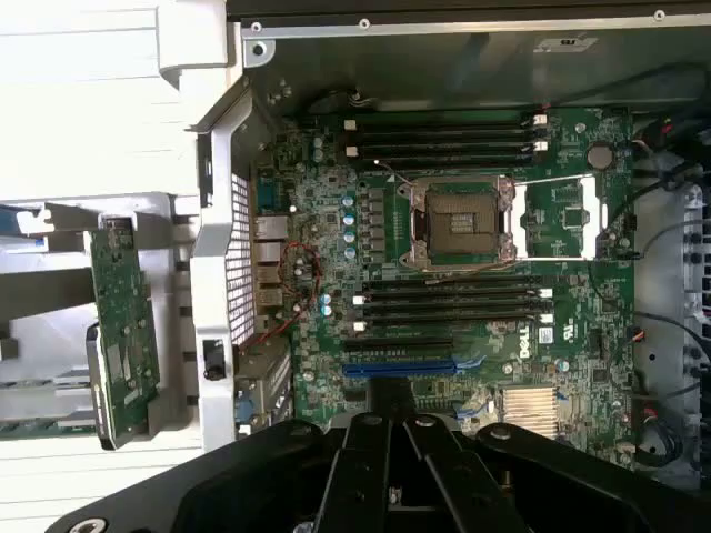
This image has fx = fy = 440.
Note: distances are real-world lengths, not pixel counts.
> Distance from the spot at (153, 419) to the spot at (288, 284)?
About 15.2 cm
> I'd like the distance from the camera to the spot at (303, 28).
About 20.4 cm
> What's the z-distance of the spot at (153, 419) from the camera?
About 34.9 cm
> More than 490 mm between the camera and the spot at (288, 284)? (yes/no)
No
